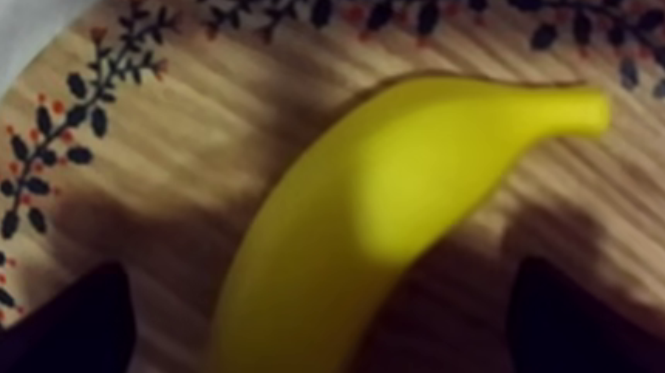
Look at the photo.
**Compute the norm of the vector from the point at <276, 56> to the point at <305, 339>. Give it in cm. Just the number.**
6.5

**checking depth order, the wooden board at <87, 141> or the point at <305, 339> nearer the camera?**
point at <305, 339>

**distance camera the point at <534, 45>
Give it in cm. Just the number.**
13.0

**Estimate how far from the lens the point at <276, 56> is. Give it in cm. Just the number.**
13.8

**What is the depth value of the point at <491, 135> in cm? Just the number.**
11.8

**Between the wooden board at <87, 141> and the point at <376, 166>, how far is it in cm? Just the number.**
7.8

